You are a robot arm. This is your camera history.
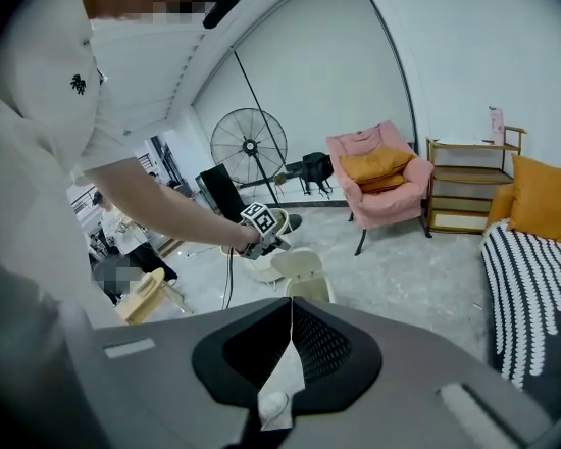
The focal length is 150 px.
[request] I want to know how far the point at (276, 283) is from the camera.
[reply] Roughly 126 cm.
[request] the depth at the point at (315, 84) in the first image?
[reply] Roughly 129 cm.
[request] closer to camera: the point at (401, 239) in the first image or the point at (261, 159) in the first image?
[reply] The point at (401, 239) in the first image.
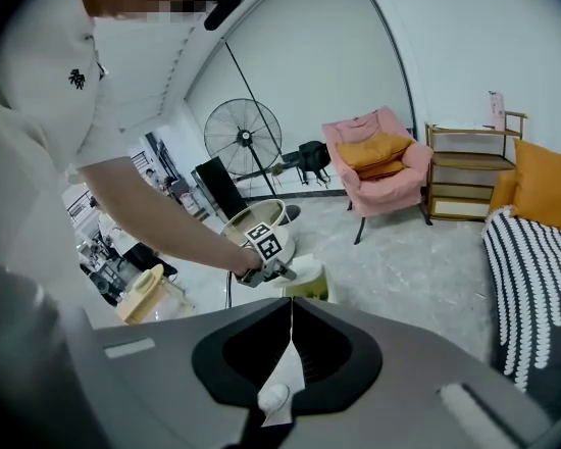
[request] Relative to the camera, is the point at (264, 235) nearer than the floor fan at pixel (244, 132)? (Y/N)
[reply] Y.
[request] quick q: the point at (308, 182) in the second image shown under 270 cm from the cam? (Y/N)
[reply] Y.
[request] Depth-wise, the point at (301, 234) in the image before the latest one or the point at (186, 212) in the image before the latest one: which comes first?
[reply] The point at (186, 212) in the image before the latest one.
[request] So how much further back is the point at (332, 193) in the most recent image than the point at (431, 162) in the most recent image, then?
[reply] Roughly 113 cm.
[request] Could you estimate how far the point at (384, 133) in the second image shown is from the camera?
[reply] Roughly 97 cm.
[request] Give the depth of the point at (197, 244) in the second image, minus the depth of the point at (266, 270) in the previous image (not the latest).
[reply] -86 cm.
